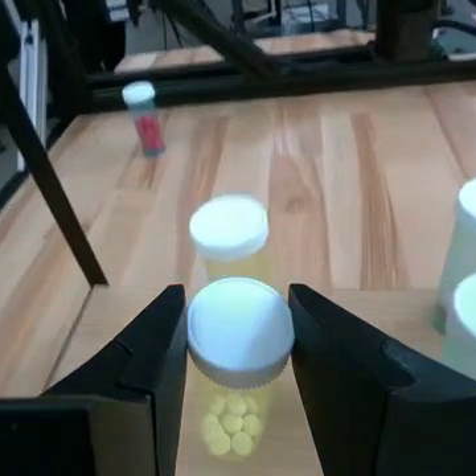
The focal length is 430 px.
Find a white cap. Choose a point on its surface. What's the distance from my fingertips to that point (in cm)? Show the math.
Where the fingertips would meet: at (246, 308), depth ~ 10.9 cm
White cap: at (239, 312), depth ~ 10.0 cm
Forward = object depth - fingertip depth = 10.0 - 10.9 = -0.9 cm
Right of the fingertips ~ -0.2 cm
Down from the fingertips ~ 0.0 cm
Straight-line distance = sqrt(forward**2 + right**2 + down**2) = sqrt((-0.9)**2 + (-0.2)**2 + 0.0**2) = 0.9 cm
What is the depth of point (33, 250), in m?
0.325
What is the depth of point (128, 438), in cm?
4.8
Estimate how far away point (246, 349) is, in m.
0.093
